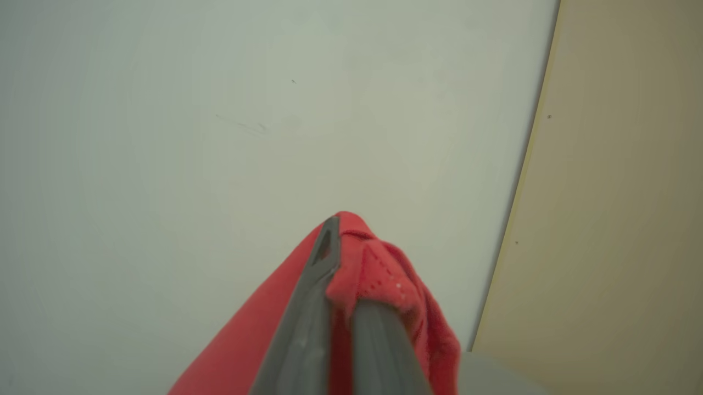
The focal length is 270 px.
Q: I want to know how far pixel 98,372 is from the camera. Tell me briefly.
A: 388 mm.
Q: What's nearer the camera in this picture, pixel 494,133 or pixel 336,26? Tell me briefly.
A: Closer: pixel 336,26
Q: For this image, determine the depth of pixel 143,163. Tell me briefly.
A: 369 mm from the camera.
